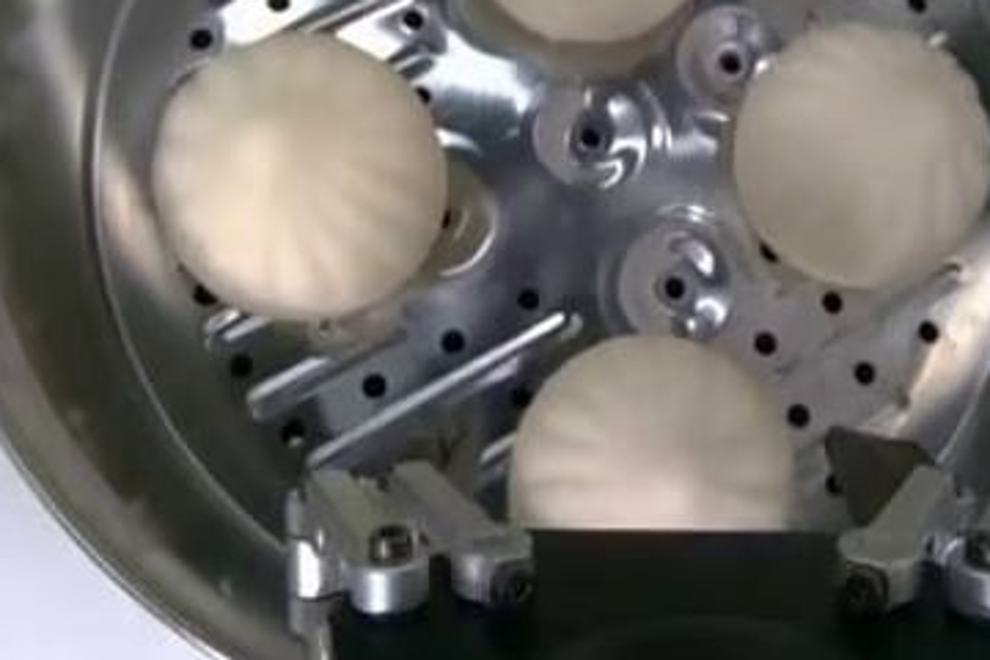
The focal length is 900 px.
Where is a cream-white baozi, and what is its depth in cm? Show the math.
Location: (295, 152)
Edge pixels: (164, 223), (435, 133)
Apparent size = sqrt((435 - 164)^2 + (223 - 133)^2) = 286 px
Real size ≈ 7.1 cm
Depth = focal length * real size / apparent size = 900 * 7.1 / 286 = 22.3 cm
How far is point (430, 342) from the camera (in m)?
0.258
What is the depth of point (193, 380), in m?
0.243
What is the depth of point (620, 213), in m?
0.271
